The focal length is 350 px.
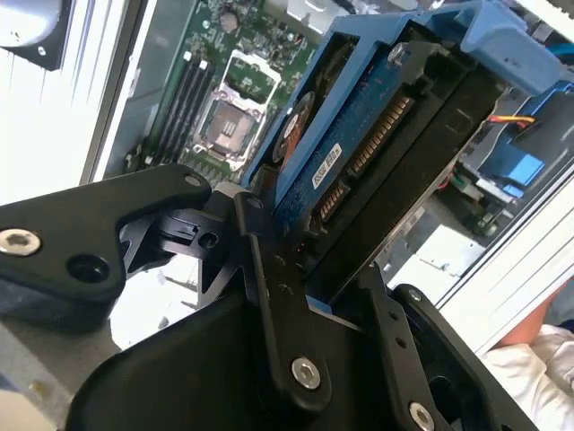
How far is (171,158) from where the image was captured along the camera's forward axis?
0.490 metres

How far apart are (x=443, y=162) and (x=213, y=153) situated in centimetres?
42.6

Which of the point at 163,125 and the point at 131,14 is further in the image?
the point at 163,125

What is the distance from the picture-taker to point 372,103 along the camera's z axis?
3.86 inches

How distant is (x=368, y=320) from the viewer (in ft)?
0.308

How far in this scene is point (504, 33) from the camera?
2.85 inches

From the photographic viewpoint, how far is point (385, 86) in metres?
0.096

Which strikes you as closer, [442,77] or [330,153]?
[442,77]

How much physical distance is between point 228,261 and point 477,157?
0.337 m

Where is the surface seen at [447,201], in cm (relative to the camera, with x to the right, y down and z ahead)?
(20.1, -2.2, 44.4)

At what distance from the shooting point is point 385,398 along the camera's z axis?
0.071 meters

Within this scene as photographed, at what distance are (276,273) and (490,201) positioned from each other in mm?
378

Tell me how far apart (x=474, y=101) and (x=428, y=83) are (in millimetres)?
11

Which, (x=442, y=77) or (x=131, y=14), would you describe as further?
(x=131, y=14)

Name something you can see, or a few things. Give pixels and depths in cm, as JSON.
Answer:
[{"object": "disk", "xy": [359, 135], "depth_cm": 9.8}]

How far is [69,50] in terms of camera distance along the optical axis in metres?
0.454

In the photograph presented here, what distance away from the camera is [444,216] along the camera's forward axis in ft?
1.285

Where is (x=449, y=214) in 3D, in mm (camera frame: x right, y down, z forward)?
(190, -5, 412)
